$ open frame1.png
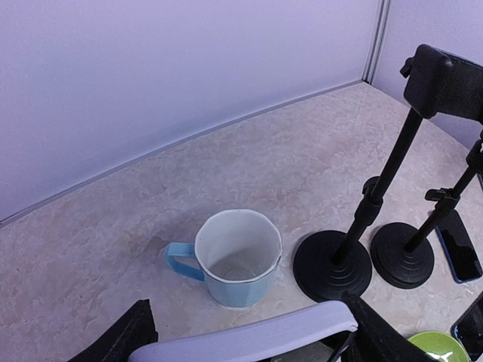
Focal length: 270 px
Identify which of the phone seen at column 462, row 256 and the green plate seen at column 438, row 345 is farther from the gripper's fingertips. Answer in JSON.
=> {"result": "phone"}
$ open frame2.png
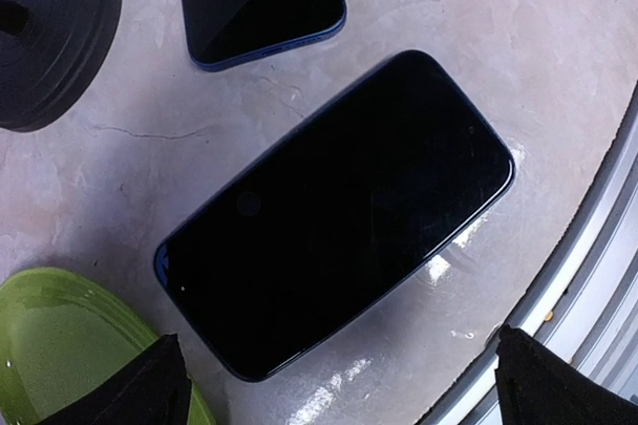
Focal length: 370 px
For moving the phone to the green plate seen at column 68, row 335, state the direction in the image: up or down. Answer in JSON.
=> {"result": "down"}
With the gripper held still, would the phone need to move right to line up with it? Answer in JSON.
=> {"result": false}
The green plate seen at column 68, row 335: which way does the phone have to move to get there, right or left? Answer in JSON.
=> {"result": "left"}
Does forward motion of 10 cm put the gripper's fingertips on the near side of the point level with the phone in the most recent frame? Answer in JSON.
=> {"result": false}
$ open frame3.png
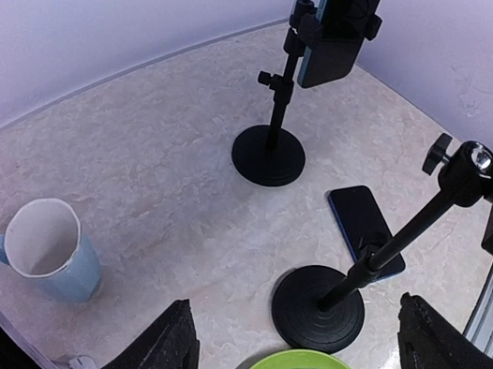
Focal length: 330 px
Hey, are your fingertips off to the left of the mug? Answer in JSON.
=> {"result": false}
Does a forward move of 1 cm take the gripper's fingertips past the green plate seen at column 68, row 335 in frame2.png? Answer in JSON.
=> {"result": false}
